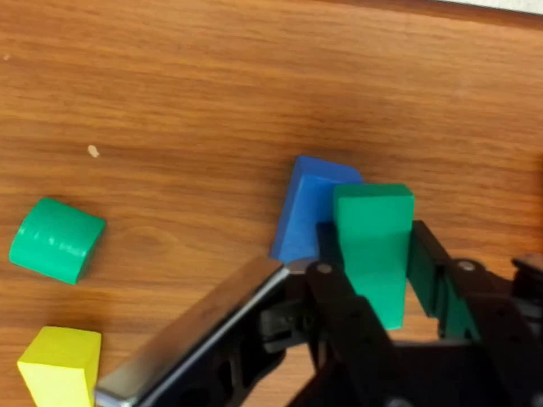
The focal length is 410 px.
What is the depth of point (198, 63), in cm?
18.3
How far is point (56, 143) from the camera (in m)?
0.192
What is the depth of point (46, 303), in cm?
22.2
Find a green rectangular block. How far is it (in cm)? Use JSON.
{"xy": [374, 255], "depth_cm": 16.7}
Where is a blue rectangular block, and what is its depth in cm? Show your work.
Position in the image: (305, 212)
Edge pixels: (305, 258), (332, 162)
Span in the image = sqrt((332 - 305)^2 + (258 - 162)^2) = 100 px
Real span ≈ 4.5 cm
Depth = focal length * real span / span in the image = 410 * 4.5 / 100 = 18.4 cm
